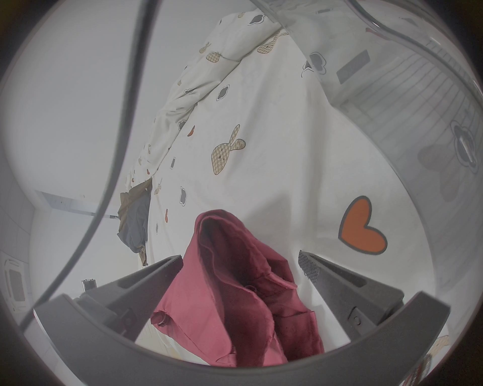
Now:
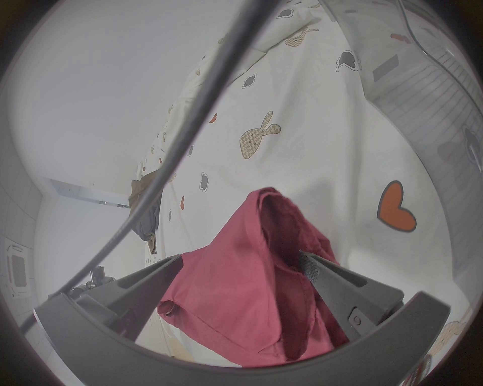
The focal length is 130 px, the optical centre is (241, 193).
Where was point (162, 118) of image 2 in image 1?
[148, 129]
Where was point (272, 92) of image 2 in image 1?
[241, 104]
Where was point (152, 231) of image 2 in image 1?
[142, 243]
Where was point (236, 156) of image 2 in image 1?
[208, 171]
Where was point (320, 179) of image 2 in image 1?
[279, 197]
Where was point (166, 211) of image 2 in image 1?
[153, 224]
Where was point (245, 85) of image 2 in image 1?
[219, 97]
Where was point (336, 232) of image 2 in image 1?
[295, 252]
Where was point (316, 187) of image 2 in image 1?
[275, 205]
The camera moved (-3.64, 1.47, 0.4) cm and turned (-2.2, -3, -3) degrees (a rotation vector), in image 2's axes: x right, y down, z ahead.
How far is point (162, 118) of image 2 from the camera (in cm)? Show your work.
Match in image 1: (148, 129)
Lens distortion: too large to triangulate
Depth by eye ≈ 87.0 cm
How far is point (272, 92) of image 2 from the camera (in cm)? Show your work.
Match in image 1: (241, 104)
Lens distortion: too large to triangulate
Depth by eye ≈ 18.9 cm
